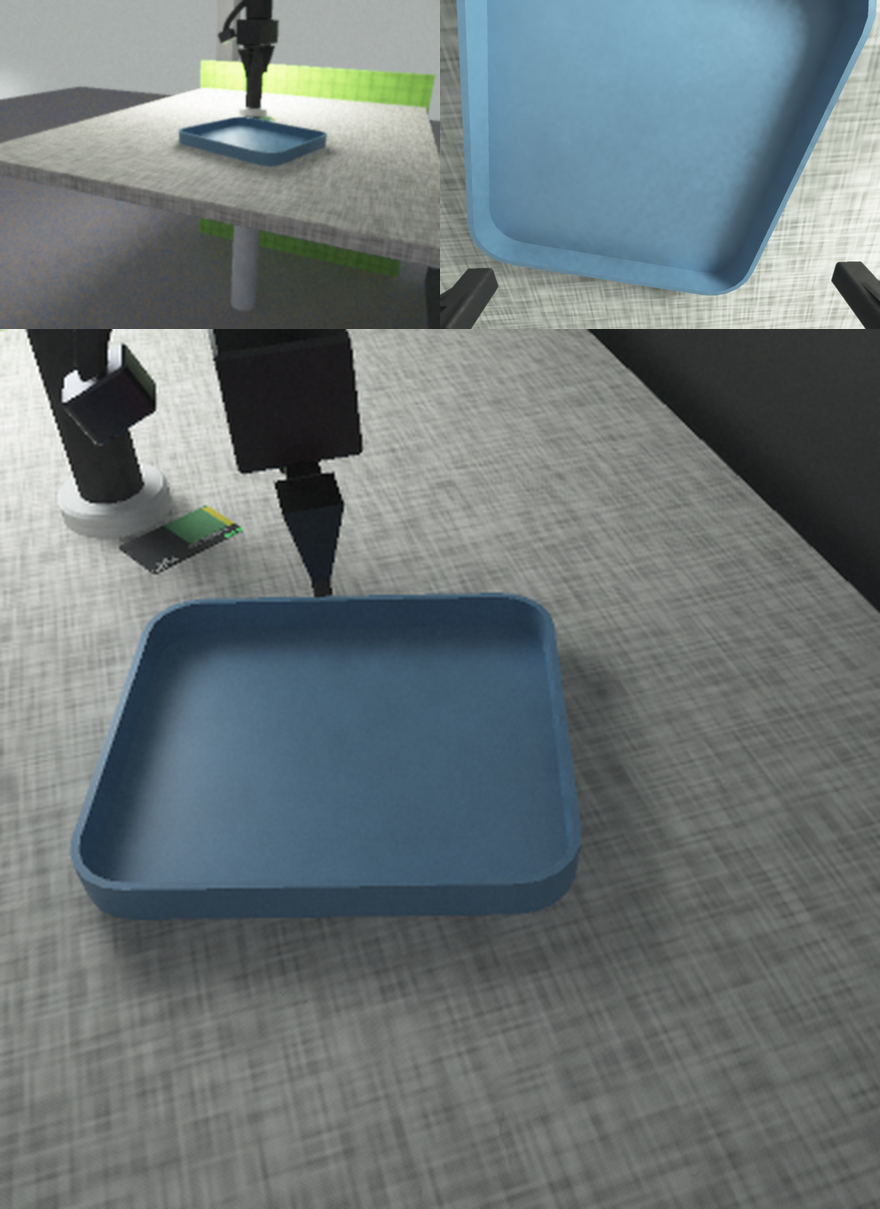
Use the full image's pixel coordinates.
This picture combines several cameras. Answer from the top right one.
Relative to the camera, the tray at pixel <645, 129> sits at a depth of 22.8 centimeters.
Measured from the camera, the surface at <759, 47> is 20.4 centimeters away.
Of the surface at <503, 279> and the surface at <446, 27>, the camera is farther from the surface at <503, 279>.
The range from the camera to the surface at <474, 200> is 22.8 centimeters.
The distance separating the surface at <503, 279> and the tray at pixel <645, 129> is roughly 22.1 centimeters.
